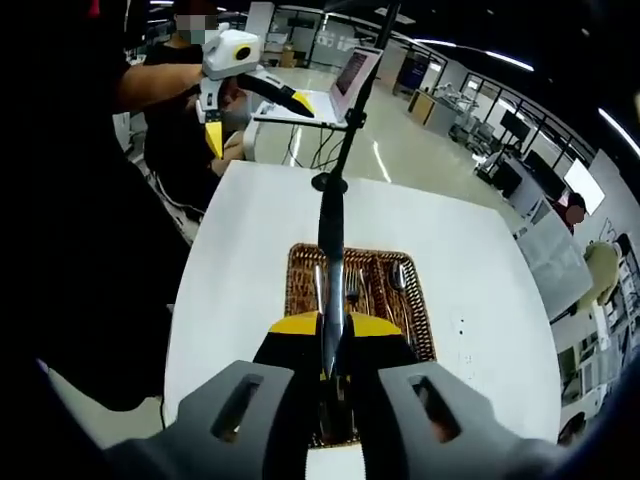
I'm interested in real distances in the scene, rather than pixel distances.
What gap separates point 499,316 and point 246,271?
0.673 meters

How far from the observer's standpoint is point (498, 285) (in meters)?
0.504

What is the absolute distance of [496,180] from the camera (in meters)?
3.262

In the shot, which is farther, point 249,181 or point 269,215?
point 249,181

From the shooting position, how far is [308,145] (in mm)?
2354

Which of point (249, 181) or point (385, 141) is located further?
point (385, 141)

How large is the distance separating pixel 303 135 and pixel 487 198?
10.086ft

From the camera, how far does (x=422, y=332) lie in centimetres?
33.6

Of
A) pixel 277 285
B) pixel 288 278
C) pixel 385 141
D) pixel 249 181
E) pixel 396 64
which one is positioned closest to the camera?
pixel 288 278

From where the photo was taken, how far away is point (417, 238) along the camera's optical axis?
21.61 inches

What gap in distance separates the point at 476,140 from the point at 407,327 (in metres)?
5.844

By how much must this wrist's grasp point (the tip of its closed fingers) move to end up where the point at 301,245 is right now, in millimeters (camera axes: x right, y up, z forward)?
(-65, 15, 253)

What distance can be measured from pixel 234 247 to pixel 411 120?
514.5cm

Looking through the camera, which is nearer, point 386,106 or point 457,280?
point 457,280

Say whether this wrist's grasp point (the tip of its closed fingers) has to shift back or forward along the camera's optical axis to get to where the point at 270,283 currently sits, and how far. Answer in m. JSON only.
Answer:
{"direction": "forward", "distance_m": 0.242}

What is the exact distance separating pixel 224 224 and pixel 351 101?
0.458 metres

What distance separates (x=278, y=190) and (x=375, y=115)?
159.11 inches

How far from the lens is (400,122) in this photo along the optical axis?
3.988 meters

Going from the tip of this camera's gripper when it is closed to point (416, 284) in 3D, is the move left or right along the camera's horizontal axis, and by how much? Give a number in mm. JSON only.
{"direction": "right", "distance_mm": 160}

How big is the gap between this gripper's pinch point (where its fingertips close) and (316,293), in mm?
261

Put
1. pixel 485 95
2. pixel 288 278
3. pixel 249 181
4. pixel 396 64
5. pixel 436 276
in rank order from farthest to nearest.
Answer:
pixel 396 64, pixel 485 95, pixel 249 181, pixel 436 276, pixel 288 278

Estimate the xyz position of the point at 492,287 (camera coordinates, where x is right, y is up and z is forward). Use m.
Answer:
(0.498, -0.198, 0.492)

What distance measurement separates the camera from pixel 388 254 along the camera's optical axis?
1.383ft

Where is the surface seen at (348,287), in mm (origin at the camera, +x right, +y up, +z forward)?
(33, -123, 393)

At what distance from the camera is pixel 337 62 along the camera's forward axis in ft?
16.682

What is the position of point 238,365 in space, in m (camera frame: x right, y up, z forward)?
(-0.034, -0.052, 0.059)

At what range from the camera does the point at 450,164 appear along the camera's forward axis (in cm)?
322.4
